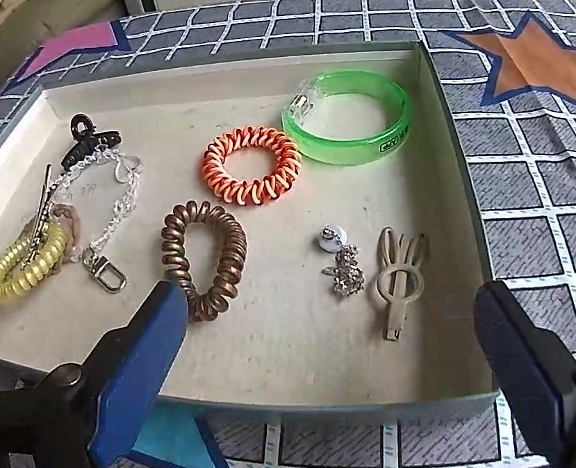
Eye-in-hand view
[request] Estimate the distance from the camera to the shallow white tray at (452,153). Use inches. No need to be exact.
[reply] 7
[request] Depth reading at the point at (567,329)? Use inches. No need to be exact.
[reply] 6
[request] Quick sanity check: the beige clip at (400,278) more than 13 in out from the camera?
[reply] no
